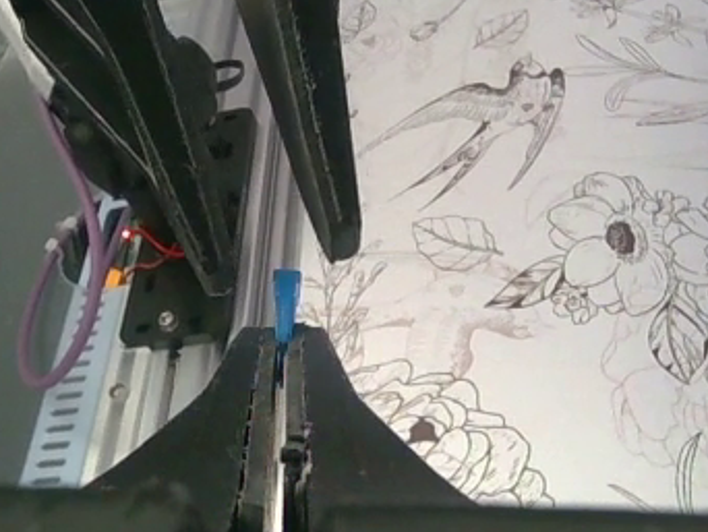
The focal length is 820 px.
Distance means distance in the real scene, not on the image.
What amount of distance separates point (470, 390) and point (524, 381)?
27mm

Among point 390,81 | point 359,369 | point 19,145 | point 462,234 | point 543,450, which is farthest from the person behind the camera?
point 19,145

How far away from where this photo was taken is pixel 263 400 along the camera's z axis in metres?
0.104

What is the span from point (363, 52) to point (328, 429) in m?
0.560

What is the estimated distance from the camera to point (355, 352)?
456mm

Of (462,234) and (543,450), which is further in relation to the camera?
(462,234)

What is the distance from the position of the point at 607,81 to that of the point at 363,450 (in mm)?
494

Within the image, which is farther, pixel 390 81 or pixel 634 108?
pixel 390 81

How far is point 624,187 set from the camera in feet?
1.566

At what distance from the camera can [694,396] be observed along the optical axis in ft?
1.284

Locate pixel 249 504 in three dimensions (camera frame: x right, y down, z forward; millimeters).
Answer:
(-10, 22, 74)

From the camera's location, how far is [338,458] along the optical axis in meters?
0.086

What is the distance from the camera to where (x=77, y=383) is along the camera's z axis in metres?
0.487

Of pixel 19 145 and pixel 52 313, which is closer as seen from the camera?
pixel 52 313

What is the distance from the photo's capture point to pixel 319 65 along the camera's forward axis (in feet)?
0.434

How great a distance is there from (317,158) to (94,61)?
5.6cm

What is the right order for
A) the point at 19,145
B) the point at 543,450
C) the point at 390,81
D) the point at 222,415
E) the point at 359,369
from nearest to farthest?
the point at 222,415 < the point at 543,450 < the point at 359,369 < the point at 390,81 < the point at 19,145

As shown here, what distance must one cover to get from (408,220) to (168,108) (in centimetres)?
38.4

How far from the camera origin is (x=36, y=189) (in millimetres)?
618

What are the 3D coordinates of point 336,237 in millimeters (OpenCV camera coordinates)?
(-3, -5, 141)

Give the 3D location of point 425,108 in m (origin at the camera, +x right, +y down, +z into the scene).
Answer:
(0.048, -0.109, 0.565)

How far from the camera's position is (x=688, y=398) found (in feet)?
1.285
